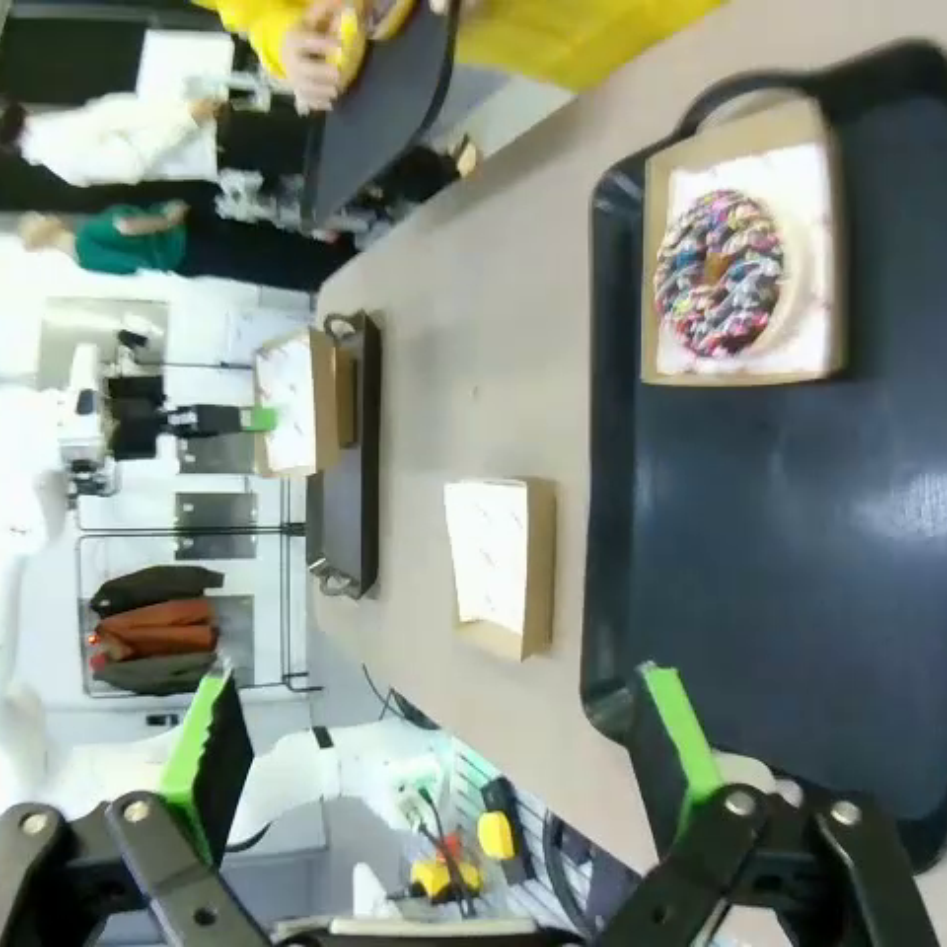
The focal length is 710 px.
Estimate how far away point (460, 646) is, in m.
0.717
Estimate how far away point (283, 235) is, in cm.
299.7
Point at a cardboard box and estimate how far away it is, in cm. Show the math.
Pixel: (294, 365)
Edge pixels: (298, 332), (298, 476)
Apparent size = 476 - 332 = 144 px
True size: about 14.6 cm
Depth = focal length * true size / apparent size = 710 * 14.6 / 144 = 72.0 cm
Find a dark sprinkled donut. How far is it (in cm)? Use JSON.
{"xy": [721, 257], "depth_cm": 33.6}
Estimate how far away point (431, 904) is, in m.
0.967
